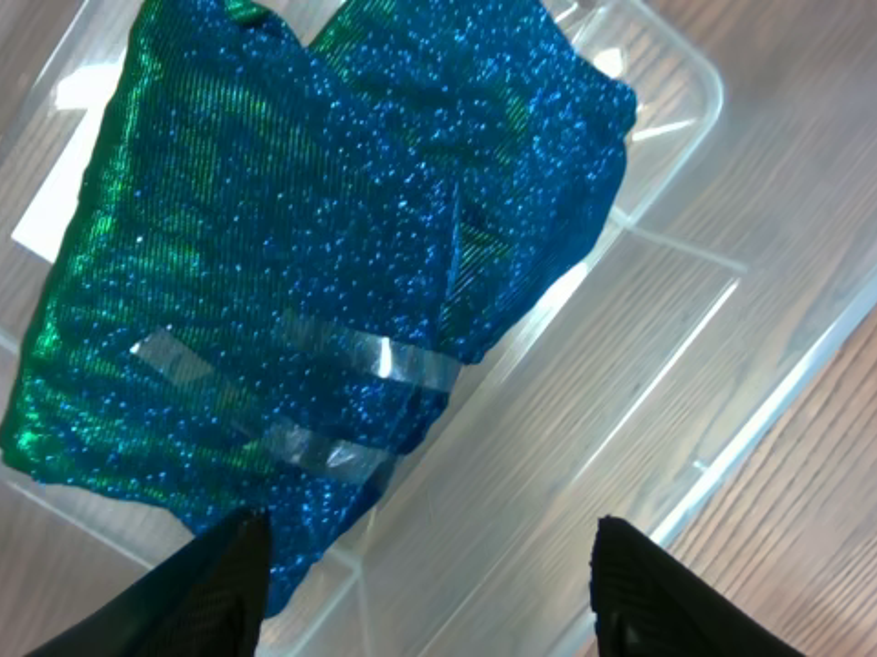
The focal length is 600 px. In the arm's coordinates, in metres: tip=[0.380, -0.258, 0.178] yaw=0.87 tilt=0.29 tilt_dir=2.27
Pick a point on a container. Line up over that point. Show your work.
Container: at (821, 135)
Going straight down, the gripper lands at: (410, 375)
Gap right in the picture ≈ 0.186 m
Gap up in the picture ≈ 0.093 m
Picture right, in the arm's axes = (cos(yaw), sin(yaw)) = (cos(0.87), sin(0.87)) = (0.645, 0.764)
Picture up, in the arm's axes = (-sin(yaw), cos(yaw)) = (-0.764, 0.645)
Move = gap right × picture right + gap up × picture up = 0.186 × (0.645, 0.764) + 0.093 × (-0.764, 0.645) = (0.049, 0.202) m
New position = tip + move = (0.380, -0.258) + (0.049, 0.202) = (0.429, -0.056) m
Distance to move = √(0.049² + 0.202²) = 0.208 m
Already lined up (within 0.02 m)? 0.208 ≥ 0.02, so no
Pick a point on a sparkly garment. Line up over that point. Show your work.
Sparkly garment: at (349, 188)
Going straight down, the gripper lands at: (410, 375)
Gap right in the picture ≈ -0.020 m
Gap up in the picture ≈ 0.061 m
Picture right, in the arm's axes = (cos(yaw), sin(yaw)) = (cos(0.87), sin(0.87)) = (0.645, 0.764)
Picture up, in the arm's axes = (-sin(yaw), cos(yaw)) = (-0.764, 0.645)
Move = gap right × picture right + gap up × picture up = -0.020 × (0.645, 0.764) + 0.061 × (-0.764, 0.645) = (-0.060, 0.024) m
New position = tip + move = (0.380, -0.258) + (-0.060, 0.024) = (0.320, -0.234) m
Distance to move = √((-0.060)² + 0.024²) = 0.065 m
Already lined up (within 0.02 m)? 0.065 ≥ 0.02, so no
